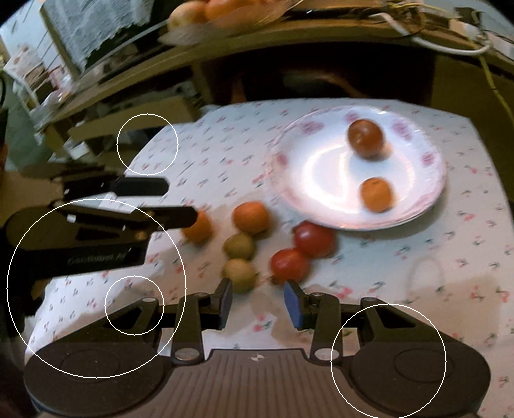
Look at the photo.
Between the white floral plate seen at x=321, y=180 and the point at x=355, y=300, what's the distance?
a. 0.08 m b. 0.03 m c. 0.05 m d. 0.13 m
d.

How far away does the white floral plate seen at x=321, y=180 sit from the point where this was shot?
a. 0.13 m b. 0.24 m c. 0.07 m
b.

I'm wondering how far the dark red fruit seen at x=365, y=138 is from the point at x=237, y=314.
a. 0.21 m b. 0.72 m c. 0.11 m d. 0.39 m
a.

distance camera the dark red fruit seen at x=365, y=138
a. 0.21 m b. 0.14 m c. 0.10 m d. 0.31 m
a.

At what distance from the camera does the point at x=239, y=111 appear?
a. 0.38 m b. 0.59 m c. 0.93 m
a.

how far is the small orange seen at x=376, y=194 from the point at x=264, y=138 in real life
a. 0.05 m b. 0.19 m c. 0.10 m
b.

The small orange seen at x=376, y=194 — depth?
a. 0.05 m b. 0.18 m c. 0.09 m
b.

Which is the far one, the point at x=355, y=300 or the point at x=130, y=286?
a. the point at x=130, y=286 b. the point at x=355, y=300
a.

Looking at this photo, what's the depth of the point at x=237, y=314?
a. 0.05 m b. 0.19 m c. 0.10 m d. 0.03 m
b.

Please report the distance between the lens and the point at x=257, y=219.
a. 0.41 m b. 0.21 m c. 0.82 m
b.

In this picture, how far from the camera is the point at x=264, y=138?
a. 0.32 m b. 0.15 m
a.

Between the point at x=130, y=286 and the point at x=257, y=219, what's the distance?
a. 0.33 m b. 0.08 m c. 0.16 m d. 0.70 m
c.

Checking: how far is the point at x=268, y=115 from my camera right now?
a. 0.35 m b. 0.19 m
a.

